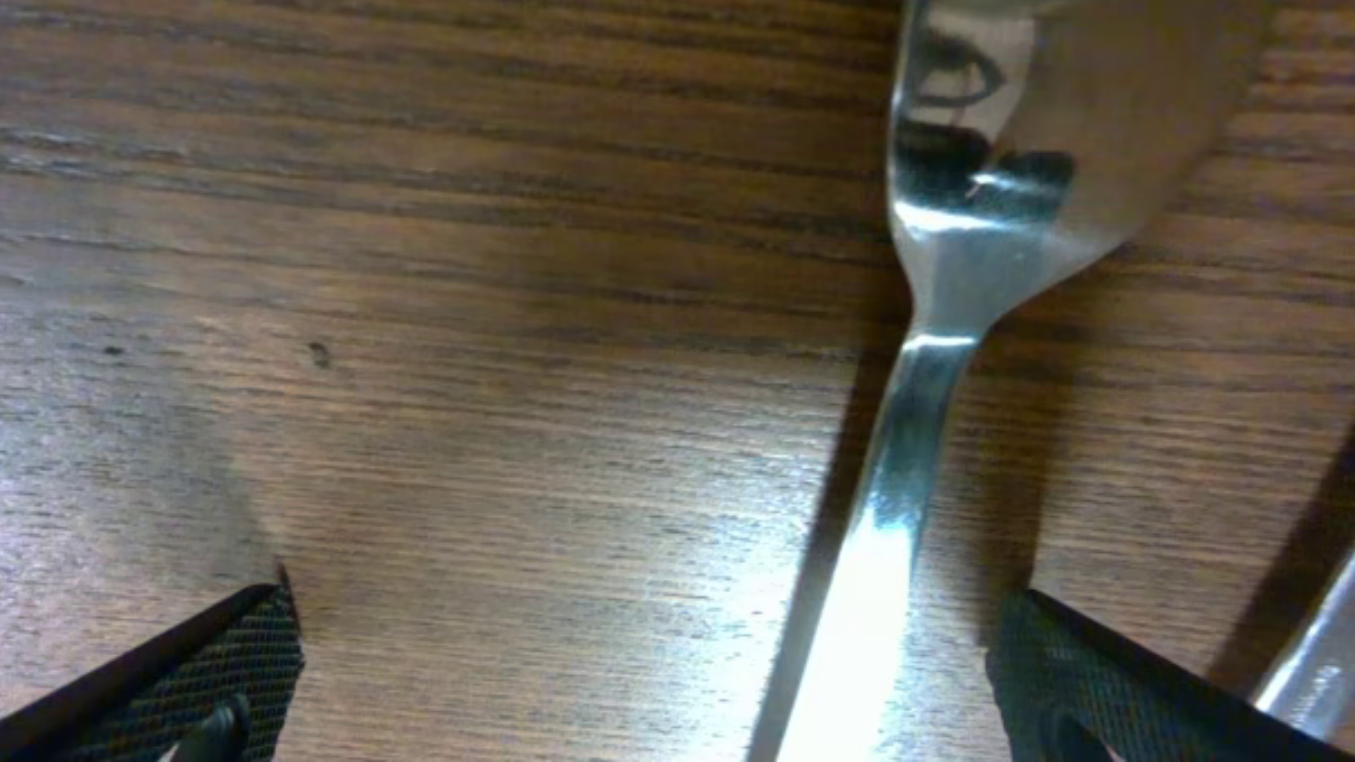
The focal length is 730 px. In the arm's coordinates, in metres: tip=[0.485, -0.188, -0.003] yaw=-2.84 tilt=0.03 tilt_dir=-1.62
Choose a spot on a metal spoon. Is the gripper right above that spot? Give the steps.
Metal spoon: at (1078, 54)
Where the gripper would land: (634, 608)
Error right in the image ~ 0.041 m
Error up in the image ~ 0.069 m
Image right, in the arm's axes = (cos(yaw), sin(yaw)) = (cos(-2.84), sin(-2.84)) = (-0.955, -0.297)
Image up, in the arm's axes = (-sin(yaw), cos(yaw)) = (0.297, -0.955)
Move = error right * image right + error up * image up = 0.041 * (-0.955, -0.297) + 0.069 * (0.297, -0.955) = (-0.019, -0.078) m
New position = tip + move = (0.485, -0.188) + (-0.019, -0.078) = (0.466, -0.266) m
Distance to move = sqrt((-0.019)**2 + (-0.078)**2) = 0.080 m
Lined up (within 0.02 m)? 0.080 >= 0.02, so no
